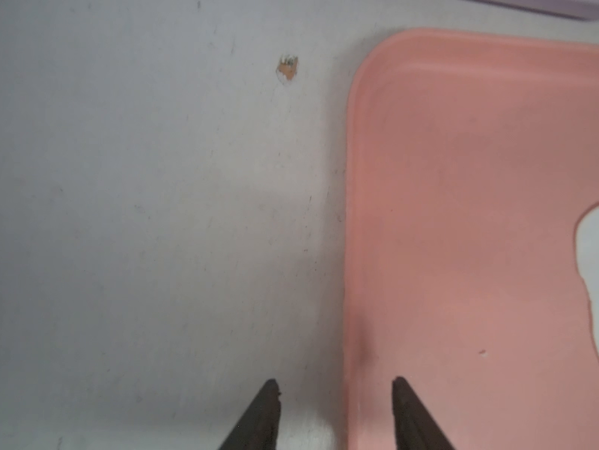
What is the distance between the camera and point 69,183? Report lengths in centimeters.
12.1
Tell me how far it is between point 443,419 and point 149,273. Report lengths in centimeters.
14.5
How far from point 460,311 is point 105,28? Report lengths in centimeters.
20.8
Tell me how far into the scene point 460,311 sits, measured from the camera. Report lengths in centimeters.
11.2
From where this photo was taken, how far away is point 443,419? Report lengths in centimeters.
10.6
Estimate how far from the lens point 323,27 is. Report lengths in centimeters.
12.7
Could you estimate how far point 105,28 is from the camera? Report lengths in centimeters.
12.8
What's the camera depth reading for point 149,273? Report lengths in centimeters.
11.6
